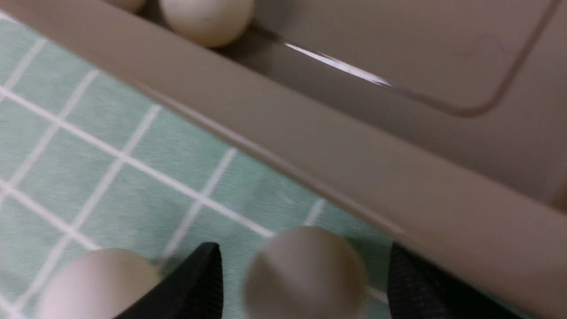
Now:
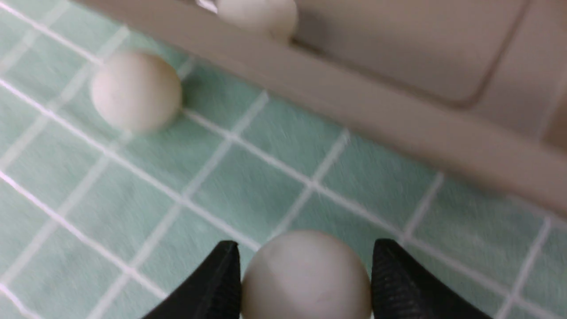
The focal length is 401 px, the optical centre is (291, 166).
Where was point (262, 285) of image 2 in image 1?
moved
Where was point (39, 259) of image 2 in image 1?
out of view
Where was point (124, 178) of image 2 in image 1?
out of view
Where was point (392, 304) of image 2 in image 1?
on the gripper
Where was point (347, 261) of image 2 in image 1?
moved
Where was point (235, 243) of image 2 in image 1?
on the gripper
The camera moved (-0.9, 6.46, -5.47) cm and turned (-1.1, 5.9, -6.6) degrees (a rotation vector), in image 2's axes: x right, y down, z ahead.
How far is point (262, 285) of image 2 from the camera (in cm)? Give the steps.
In image 1: it moved, so can't triangulate
Estimated depth ~ 10.8 cm
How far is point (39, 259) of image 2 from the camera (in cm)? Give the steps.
In image 1: out of view, so can't triangulate
Estimated depth ~ 19.9 cm
